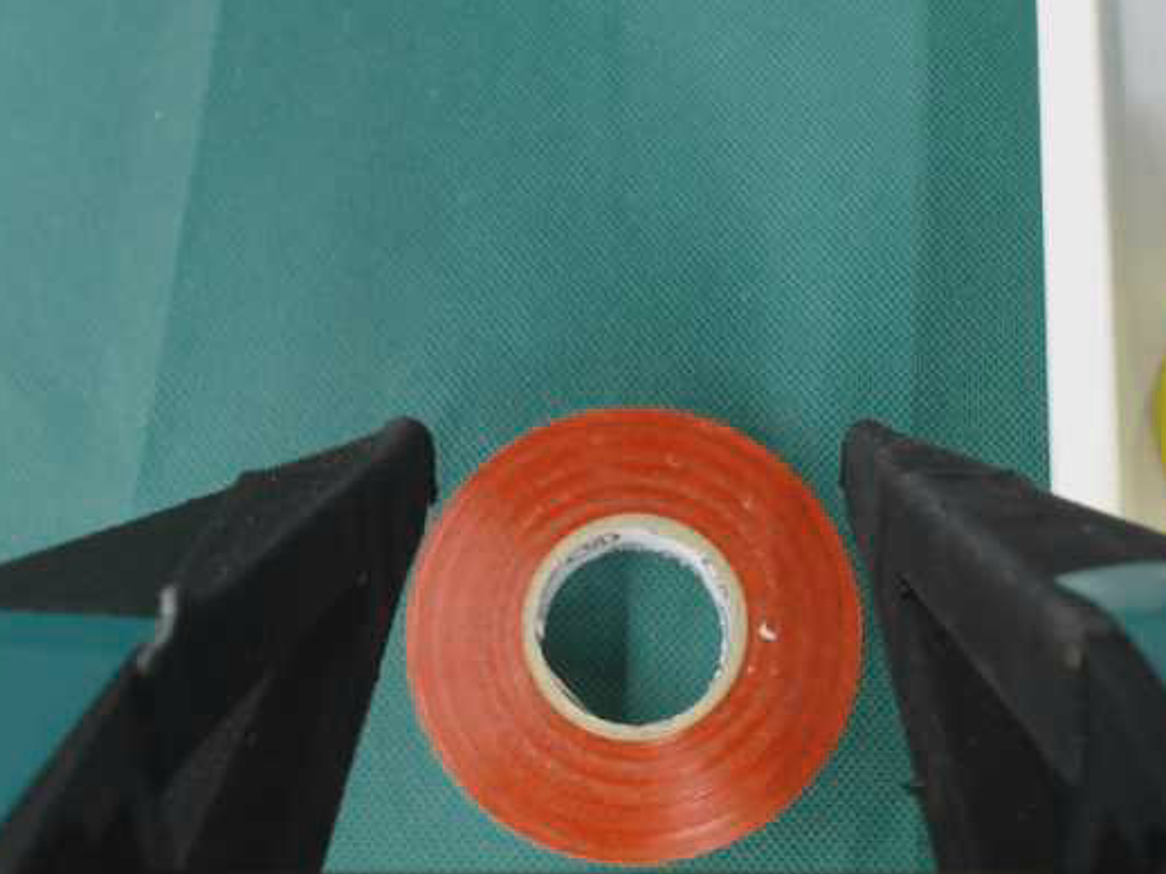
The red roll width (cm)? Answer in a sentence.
The red roll measures 7.3 cm across.
